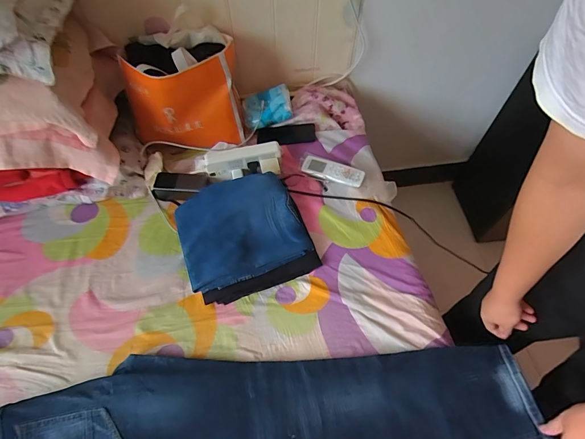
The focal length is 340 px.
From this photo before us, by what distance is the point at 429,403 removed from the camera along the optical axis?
589 millimetres

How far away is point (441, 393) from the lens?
592mm

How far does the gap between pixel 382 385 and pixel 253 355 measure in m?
0.24

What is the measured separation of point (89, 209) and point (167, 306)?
343 mm

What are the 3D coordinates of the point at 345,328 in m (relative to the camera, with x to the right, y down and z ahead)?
(0.105, 0.216, 0.681)

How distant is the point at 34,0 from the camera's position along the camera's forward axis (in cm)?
61.9

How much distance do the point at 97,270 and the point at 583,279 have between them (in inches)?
37.81

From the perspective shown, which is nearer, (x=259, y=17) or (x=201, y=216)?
(x=201, y=216)

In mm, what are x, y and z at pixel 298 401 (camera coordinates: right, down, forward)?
(11, 320, 606)

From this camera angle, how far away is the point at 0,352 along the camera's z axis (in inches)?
26.63

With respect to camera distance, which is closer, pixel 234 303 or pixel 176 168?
pixel 234 303

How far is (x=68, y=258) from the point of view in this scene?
794 millimetres

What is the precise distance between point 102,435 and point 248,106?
0.79 m

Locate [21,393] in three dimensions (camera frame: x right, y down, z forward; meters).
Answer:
(-0.505, 0.325, 0.641)

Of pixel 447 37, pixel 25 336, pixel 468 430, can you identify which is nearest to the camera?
pixel 468 430

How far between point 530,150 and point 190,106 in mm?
1217

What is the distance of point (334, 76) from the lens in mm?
1004

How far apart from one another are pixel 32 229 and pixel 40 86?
0.37m

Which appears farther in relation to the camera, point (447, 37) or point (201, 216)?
point (447, 37)

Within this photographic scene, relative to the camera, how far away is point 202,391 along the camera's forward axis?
61.7 centimetres

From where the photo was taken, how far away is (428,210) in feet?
4.91

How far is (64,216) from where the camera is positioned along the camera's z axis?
34.27 inches

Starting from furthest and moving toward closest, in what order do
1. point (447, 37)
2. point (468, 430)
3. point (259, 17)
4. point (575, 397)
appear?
1. point (447, 37)
2. point (259, 17)
3. point (575, 397)
4. point (468, 430)
